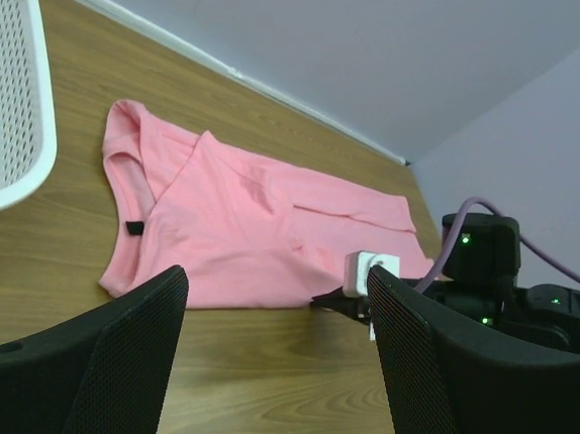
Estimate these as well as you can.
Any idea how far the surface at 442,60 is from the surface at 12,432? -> 87.5 centimeters.
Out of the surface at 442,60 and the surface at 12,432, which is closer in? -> The surface at 12,432.
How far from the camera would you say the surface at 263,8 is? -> 62.6 centimeters.
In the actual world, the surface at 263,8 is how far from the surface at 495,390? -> 67.3 centimeters.
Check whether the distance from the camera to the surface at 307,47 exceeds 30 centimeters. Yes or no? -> Yes.
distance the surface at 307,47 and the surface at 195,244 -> 44.5 centimeters.
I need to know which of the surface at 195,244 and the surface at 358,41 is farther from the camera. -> The surface at 358,41.
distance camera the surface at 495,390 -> 5.7 centimeters.
